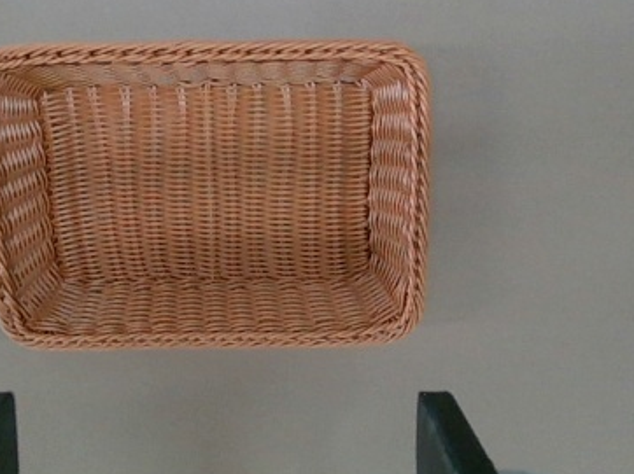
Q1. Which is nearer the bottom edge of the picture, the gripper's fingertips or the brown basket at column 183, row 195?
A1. The gripper's fingertips.

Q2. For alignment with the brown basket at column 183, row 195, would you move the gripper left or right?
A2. Left.

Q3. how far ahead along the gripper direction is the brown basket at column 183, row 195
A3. 0.416 m.

